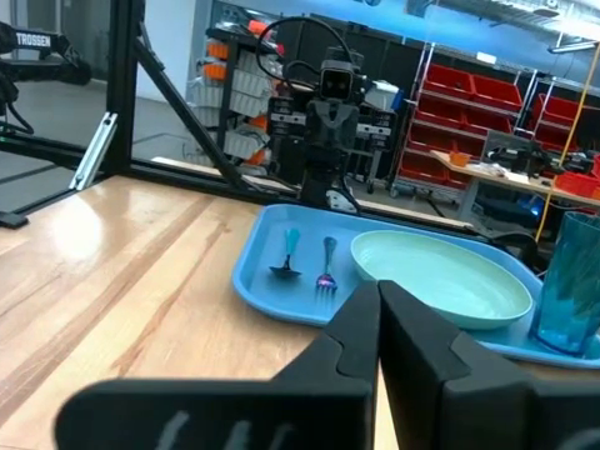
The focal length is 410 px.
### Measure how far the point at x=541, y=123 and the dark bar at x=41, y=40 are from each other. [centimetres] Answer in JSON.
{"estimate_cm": 438.1}

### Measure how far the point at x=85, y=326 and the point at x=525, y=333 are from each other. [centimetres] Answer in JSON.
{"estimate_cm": 46.9}

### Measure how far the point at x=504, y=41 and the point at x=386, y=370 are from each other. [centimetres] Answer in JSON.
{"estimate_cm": 524.3}

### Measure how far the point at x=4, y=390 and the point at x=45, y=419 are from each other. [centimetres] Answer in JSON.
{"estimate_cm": 3.9}

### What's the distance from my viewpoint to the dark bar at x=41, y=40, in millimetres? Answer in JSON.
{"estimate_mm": 791}

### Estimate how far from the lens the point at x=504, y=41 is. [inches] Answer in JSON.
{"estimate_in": 170.6}

